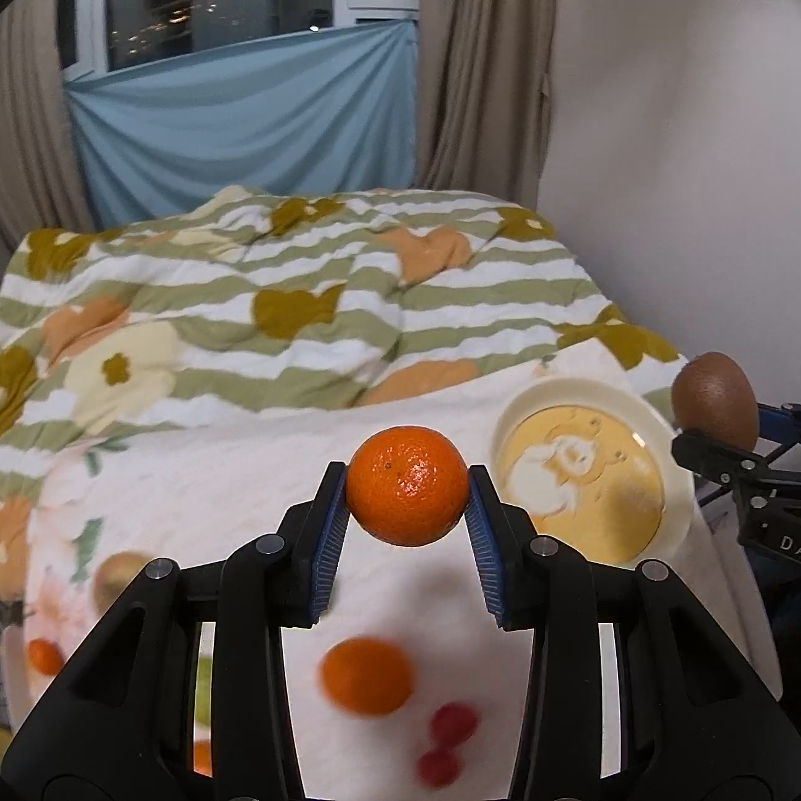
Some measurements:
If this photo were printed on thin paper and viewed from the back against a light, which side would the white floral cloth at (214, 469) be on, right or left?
right
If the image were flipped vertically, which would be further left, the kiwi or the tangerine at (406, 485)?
the tangerine
